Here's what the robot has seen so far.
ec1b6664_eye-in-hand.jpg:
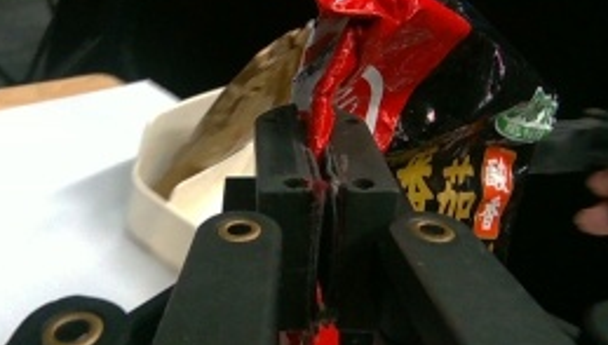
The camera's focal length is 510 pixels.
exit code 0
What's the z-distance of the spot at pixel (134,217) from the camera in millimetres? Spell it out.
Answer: three hundred fifty-three millimetres
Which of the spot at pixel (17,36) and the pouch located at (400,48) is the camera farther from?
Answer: the spot at pixel (17,36)
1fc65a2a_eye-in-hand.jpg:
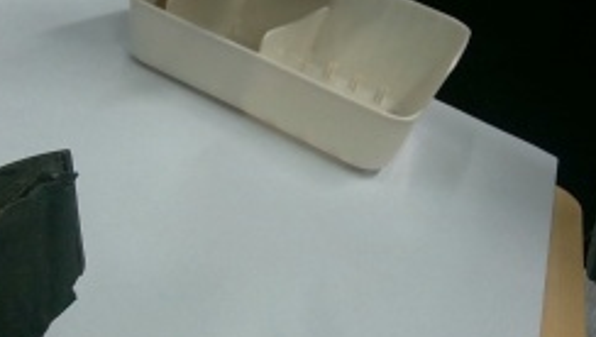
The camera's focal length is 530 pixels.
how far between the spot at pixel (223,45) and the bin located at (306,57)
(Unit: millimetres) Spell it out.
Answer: one hundred twenty-six millimetres
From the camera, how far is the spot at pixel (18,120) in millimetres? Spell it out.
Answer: two hundred ninety-four millimetres
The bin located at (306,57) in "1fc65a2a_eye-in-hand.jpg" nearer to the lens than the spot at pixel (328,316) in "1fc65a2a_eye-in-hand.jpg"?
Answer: nope
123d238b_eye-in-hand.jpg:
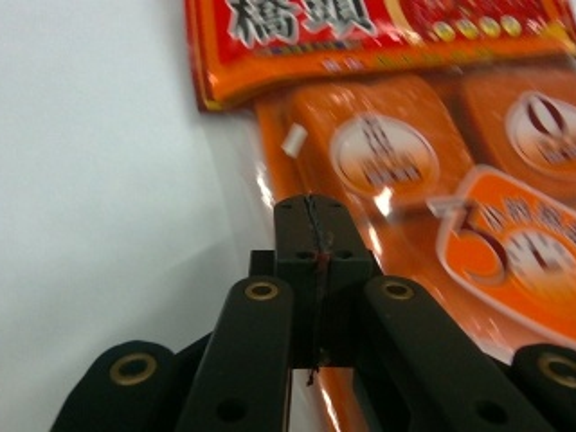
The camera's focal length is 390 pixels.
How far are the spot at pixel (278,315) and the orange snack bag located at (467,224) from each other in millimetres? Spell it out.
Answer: eighty-three millimetres
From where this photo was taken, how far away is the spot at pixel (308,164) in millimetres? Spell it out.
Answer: one hundred thirty-seven millimetres
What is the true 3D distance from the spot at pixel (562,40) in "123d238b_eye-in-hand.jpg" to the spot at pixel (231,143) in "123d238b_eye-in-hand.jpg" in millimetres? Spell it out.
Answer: one hundred fifty-eight millimetres
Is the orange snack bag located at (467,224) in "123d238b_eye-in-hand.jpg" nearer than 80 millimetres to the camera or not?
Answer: nope
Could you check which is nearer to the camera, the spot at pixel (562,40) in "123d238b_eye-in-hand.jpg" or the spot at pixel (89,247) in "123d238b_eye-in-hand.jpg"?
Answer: the spot at pixel (89,247) in "123d238b_eye-in-hand.jpg"
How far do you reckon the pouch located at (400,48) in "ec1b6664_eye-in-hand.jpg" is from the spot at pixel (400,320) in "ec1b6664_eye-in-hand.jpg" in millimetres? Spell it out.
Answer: seventy-three millimetres
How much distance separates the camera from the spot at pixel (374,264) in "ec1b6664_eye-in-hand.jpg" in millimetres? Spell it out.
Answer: eighty-two millimetres
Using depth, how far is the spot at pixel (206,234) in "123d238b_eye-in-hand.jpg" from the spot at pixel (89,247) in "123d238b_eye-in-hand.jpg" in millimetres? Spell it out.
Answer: thirty-nine millimetres
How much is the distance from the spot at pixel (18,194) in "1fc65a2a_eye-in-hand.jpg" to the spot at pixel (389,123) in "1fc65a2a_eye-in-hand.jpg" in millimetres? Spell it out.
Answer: two hundred eighty-three millimetres
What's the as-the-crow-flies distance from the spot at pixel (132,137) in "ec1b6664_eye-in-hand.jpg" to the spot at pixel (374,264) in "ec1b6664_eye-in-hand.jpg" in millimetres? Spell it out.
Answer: four hundred thirty-four millimetres
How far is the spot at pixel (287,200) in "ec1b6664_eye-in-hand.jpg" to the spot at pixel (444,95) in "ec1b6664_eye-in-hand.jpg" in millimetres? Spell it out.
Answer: ninety-four millimetres
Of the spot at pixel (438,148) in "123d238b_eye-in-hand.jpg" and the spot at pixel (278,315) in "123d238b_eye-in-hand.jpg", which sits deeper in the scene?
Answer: the spot at pixel (438,148) in "123d238b_eye-in-hand.jpg"
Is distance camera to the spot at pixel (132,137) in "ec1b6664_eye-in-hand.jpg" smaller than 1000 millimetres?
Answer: yep
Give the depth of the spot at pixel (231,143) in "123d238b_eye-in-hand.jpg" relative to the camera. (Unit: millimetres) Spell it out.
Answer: one hundred fifty-three millimetres
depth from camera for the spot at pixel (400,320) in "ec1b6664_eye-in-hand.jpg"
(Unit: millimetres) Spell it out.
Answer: seventy-five millimetres
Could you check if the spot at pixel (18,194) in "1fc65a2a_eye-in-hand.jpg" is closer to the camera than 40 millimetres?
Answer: nope
